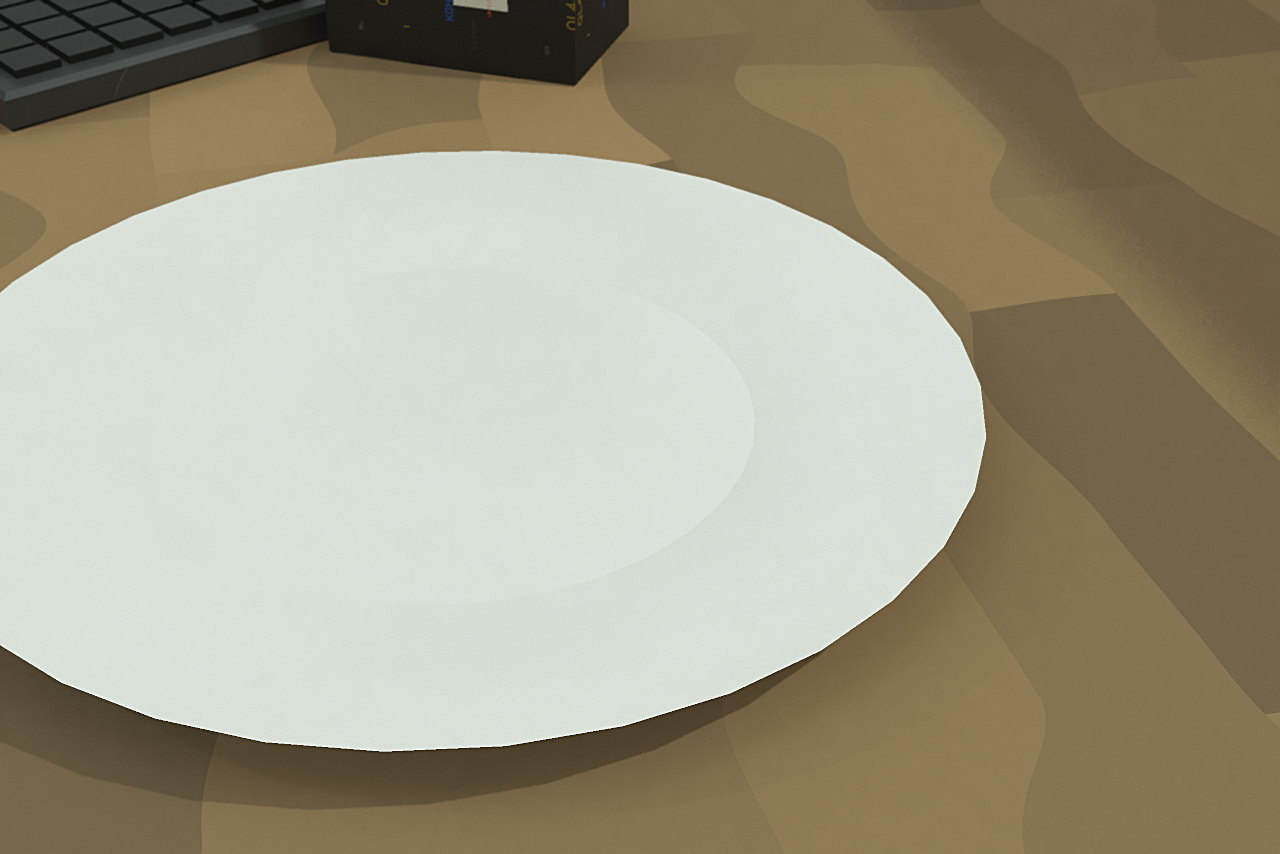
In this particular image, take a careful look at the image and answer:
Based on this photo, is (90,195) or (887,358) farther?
(90,195)

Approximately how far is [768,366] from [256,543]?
139 mm

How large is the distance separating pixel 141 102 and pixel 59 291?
153 millimetres

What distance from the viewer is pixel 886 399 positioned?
0.434 m

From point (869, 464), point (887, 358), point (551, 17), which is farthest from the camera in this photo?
point (551, 17)

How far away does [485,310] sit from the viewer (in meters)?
0.482

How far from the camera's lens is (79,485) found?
40.5 centimetres

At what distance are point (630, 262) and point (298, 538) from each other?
14.4 cm

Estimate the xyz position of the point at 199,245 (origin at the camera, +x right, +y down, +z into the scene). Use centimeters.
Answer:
(-12.3, -5.0, 49.5)

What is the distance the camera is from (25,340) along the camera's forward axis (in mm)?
451

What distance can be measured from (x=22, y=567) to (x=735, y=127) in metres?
0.300

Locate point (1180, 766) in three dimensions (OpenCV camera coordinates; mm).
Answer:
(105, 66, 347)

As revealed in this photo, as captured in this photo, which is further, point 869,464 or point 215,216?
point 215,216

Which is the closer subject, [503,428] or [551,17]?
[503,428]

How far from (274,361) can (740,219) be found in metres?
0.139

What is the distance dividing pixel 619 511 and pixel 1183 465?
0.139 m

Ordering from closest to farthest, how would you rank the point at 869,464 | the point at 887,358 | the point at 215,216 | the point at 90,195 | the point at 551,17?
the point at 869,464, the point at 887,358, the point at 215,216, the point at 90,195, the point at 551,17

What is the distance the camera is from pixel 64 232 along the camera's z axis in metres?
0.526

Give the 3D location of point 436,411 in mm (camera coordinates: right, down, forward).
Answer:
(-50, -4, 441)

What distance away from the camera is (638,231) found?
19.98 inches

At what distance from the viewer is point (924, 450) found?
1.356 feet

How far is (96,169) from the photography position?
1.840 ft

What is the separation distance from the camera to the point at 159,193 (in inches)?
21.55
